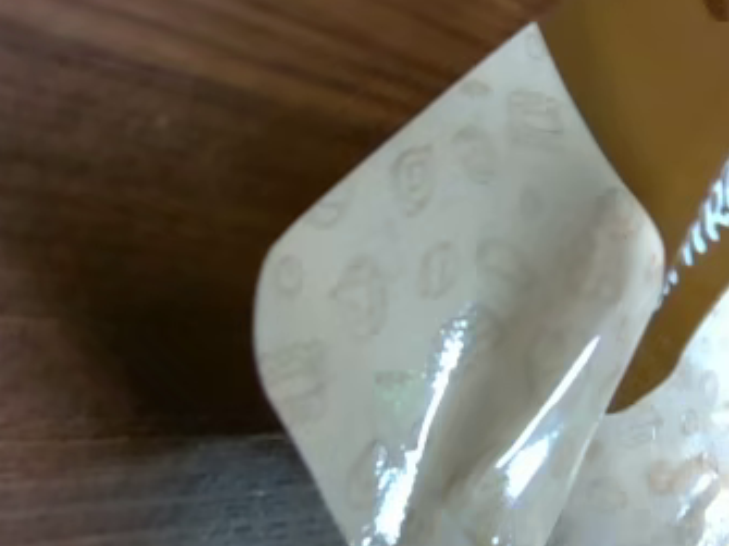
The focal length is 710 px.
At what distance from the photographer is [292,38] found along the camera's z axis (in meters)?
0.094

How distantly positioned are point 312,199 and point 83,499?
49mm

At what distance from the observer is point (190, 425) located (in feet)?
0.331

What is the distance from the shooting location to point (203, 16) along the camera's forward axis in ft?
0.290

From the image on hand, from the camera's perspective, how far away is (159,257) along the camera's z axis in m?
0.093

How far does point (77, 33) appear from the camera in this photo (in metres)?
0.082

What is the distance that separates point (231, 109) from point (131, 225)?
0.019m

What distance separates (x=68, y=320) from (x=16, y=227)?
0.012 m

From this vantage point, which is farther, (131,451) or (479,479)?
(131,451)

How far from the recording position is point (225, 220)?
0.096 m

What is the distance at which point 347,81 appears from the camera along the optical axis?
0.100 meters

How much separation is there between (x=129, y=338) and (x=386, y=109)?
46mm

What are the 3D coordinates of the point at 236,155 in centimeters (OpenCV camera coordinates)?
(-1.6, -1.5, 9.4)

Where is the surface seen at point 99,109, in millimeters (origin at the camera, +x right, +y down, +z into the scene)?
(-29, -18, 85)

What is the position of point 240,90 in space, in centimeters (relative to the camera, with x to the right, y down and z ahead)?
(-1.5, -2.3, 9.3)

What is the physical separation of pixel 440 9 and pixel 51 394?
7.3 cm

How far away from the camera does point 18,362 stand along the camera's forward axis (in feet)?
0.288

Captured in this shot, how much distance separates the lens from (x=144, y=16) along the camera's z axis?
8.5 centimetres

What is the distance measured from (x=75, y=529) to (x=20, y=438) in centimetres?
1.5
